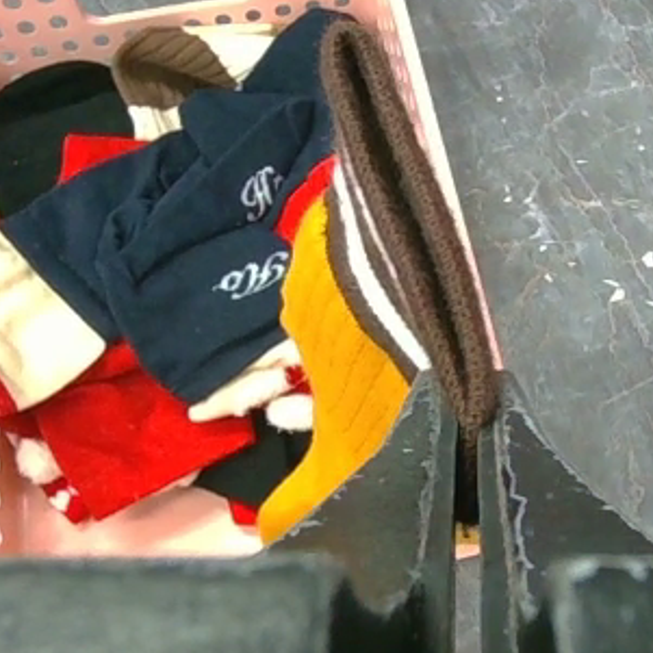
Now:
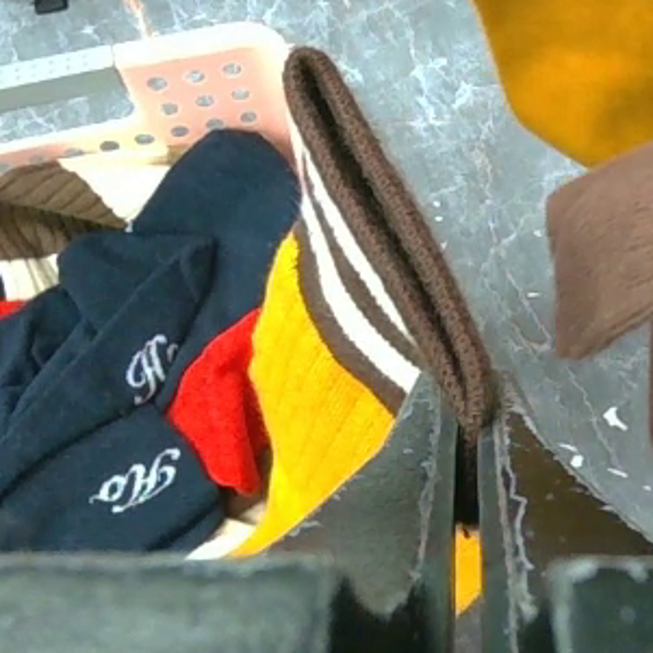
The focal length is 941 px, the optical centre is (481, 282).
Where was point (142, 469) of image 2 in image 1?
[256, 267]
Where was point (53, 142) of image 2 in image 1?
[177, 12]
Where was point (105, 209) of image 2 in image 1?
[220, 68]
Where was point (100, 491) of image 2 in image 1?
[221, 282]
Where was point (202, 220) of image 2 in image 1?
[301, 82]
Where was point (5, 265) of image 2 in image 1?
[135, 110]
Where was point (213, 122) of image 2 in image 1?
[311, 3]
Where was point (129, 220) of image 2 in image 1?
[239, 80]
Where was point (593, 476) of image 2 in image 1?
[632, 306]
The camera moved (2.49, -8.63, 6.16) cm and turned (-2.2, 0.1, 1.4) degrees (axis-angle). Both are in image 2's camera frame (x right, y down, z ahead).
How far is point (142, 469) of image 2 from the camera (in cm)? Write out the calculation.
Match in image 1: (256, 267)
Lens distortion: small
With the camera's turn undone = (256, 267) rotated by (2.2, -0.1, -1.4) degrees = (253, 236)
Shift in y = 236 − 469 = -233 px
Pixels from centre = 236 − 282 = -46 px
Depth = (focal length × move down − pixels from centre × move ahead) / shift = (941 × (-8.63) − (-46) × 6.16) / (-233) = (-8120.83 − (-283.36)) / (-233) = -7837.47 / (-233) = 33.6 cm
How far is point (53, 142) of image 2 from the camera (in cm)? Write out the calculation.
Match in image 1: (177, 12)
Lens distortion: small
With the camera's turn undone = (177, 12) rotated by (2.2, -0.1, -1.4) degrees = (165, -20)
Shift in y = -20 − 142 = -162 px
Pixels from centre = -20 − 282 = -302 px
Depth = (focal length × move down − pixels from centre × move ahead) / shift = (941 × (-8.63) − (-302) × 6.16) / (-162) = (-8120.83 − (-1860.32)) / (-162) = -6260.51 / (-162) = 38.6 cm
